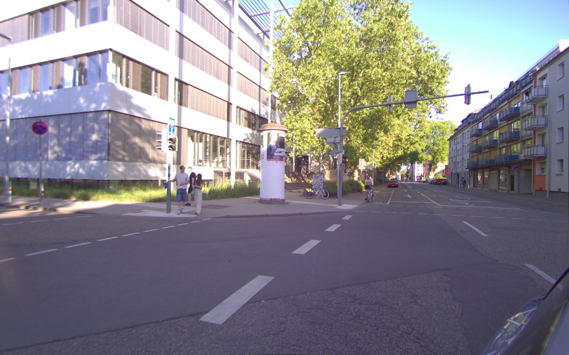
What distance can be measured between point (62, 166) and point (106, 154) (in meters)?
4.14

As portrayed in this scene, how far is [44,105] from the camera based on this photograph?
68.0ft

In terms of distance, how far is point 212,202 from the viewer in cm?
1461

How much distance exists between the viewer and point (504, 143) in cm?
4094

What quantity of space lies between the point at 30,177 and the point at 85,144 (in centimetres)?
682

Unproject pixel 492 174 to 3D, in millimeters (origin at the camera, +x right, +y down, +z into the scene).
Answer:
(32764, -13, 45378)

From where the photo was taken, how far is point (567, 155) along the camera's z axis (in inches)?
992

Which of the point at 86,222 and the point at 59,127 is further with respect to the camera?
the point at 59,127

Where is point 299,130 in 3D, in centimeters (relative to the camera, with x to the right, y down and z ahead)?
(162, -363, 2550)

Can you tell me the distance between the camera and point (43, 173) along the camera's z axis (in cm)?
2066

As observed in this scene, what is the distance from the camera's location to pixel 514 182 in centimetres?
3782

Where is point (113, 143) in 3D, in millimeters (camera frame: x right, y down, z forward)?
(-10712, -1890, 18847)

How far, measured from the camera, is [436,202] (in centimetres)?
1875

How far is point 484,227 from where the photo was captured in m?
8.77

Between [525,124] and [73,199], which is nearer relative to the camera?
[73,199]

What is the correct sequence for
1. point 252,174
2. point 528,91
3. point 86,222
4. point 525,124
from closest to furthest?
point 86,222, point 252,174, point 528,91, point 525,124

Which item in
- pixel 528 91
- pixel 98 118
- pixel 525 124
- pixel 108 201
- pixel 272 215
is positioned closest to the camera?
pixel 272 215

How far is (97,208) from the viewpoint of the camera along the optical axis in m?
12.0

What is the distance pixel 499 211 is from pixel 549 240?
7370mm

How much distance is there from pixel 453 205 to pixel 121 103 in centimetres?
2110

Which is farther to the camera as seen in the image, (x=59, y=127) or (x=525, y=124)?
(x=525, y=124)

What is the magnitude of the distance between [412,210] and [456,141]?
2860 inches

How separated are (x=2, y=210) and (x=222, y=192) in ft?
31.2
